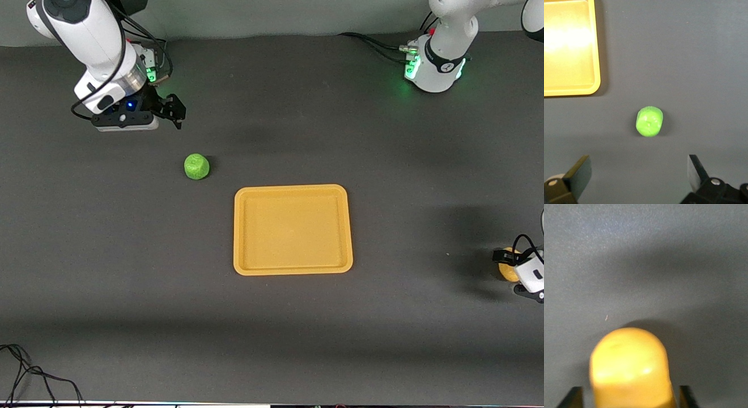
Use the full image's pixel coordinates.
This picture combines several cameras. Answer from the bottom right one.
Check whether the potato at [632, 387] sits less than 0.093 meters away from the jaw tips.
Yes.
